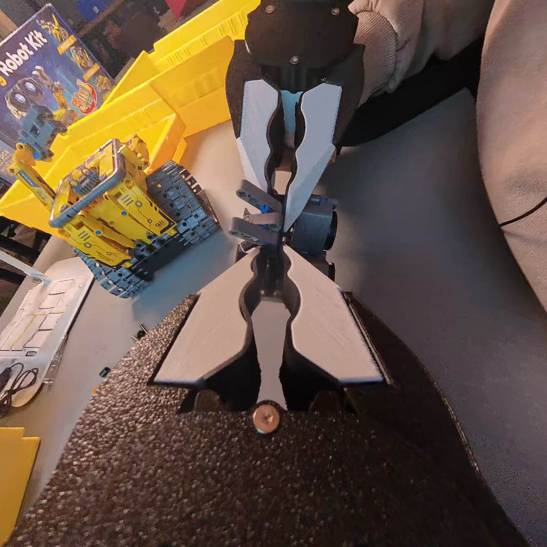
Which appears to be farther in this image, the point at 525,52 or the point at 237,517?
the point at 525,52

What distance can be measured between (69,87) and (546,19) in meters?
0.707

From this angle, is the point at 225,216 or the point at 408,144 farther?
the point at 225,216

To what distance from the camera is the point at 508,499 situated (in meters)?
0.113

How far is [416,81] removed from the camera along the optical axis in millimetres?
234

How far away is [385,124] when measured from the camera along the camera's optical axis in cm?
24.4

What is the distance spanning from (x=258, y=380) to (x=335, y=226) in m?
0.134

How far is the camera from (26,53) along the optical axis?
16.45 inches

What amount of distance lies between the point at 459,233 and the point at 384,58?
0.164 metres

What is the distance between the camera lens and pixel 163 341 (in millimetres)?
75

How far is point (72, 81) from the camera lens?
0.472m

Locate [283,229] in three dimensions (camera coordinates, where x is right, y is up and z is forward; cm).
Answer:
(0.6, 2.8, 14.6)

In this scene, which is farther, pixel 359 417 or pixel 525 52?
pixel 525 52

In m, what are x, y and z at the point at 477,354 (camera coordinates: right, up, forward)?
(0.126, -0.050, 0.141)

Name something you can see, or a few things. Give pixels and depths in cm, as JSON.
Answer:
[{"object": "grey table", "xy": [414, 281], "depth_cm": 17.5}, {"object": "paper sheet", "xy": [38, 310], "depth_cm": 34.9}, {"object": "dark grey motor-like block", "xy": [313, 228], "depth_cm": 15.2}, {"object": "yellow tracked robot model", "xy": [118, 213], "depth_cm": 23.2}, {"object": "printed box", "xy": [38, 83], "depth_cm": 43.9}]

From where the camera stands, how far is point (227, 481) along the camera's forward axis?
4.3cm

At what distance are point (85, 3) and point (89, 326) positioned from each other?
1108 millimetres

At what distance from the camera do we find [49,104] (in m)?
0.458
